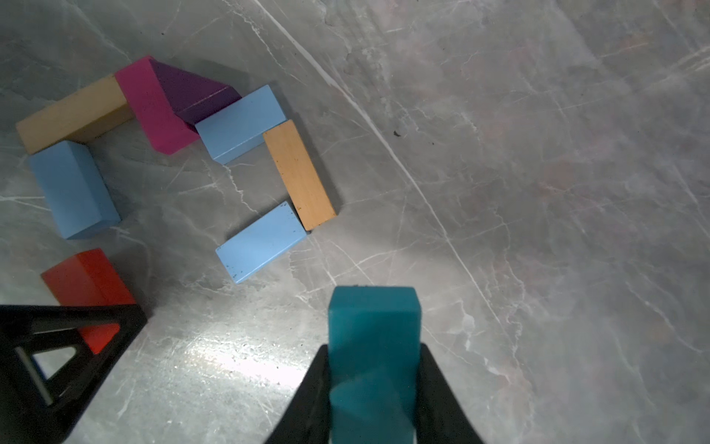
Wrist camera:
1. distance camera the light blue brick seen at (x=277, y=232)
Maybe 18.3 cm.
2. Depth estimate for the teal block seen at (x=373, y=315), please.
Around 7.7 cm.
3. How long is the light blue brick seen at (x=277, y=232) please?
Roughly 6.1 cm.
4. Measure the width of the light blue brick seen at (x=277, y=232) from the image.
Around 2.9 cm, I'd say.
